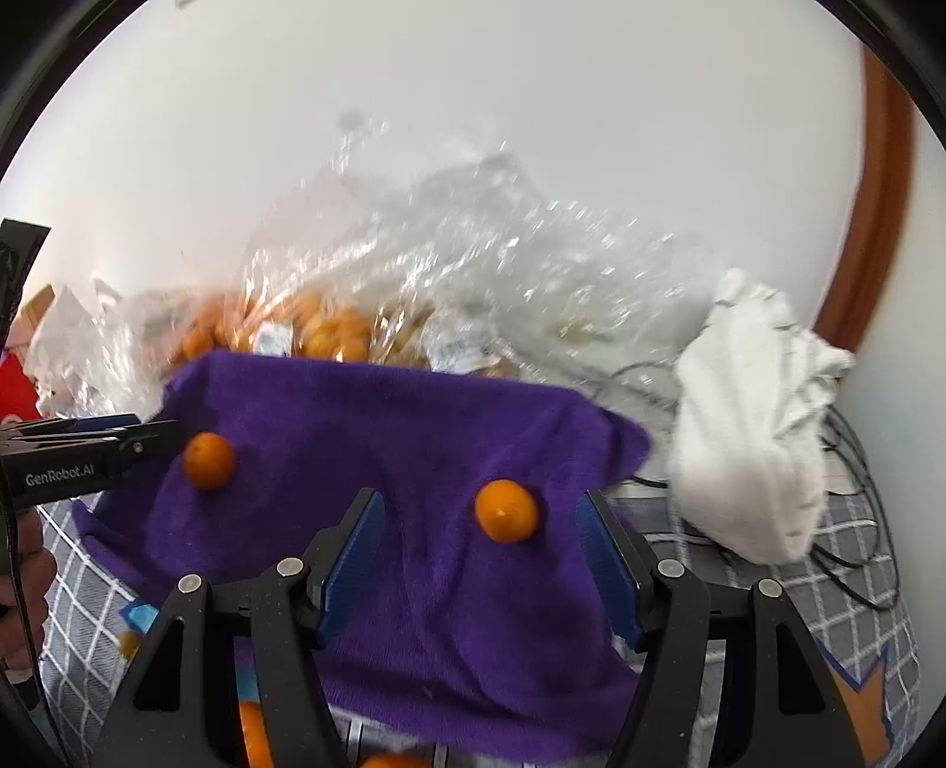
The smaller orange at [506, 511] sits 18 centimetres from the camera.
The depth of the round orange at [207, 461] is 19 centimetres.
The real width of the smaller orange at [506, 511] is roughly 4 centimetres.
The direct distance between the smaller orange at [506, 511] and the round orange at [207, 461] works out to 20 centimetres.
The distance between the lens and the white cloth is 17 centimetres.
